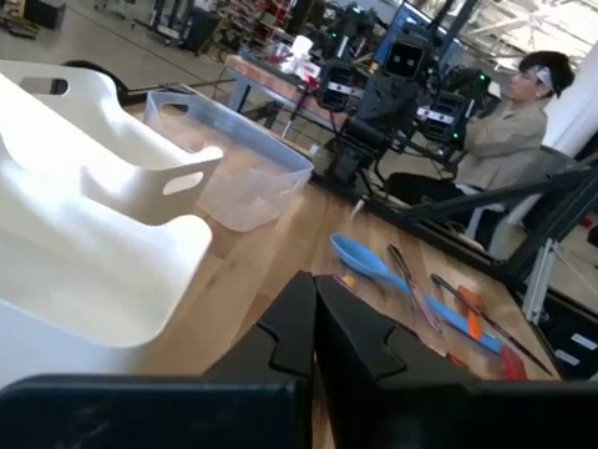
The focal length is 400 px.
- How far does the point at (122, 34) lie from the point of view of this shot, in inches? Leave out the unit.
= 162.6
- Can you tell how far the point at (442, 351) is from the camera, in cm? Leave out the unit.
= 43.0
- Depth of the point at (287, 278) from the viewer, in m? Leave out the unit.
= 0.407
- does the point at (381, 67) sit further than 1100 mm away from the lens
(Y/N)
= N
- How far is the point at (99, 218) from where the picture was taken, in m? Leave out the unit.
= 0.288
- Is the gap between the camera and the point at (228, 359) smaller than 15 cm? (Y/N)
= Y
